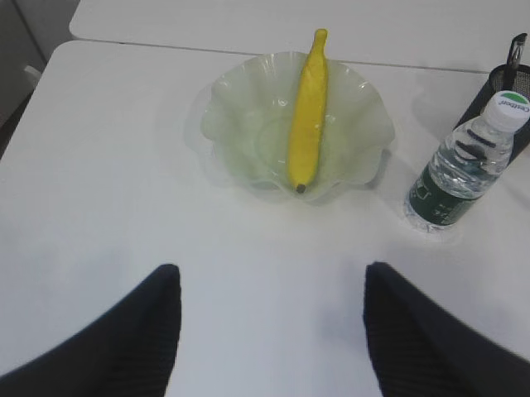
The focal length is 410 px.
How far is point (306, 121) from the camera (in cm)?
48.1
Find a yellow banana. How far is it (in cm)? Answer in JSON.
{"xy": [310, 107], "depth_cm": 48.8}
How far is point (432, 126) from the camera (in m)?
0.546
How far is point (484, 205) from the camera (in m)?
0.482
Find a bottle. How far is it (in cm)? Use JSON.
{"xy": [472, 157], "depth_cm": 35.7}
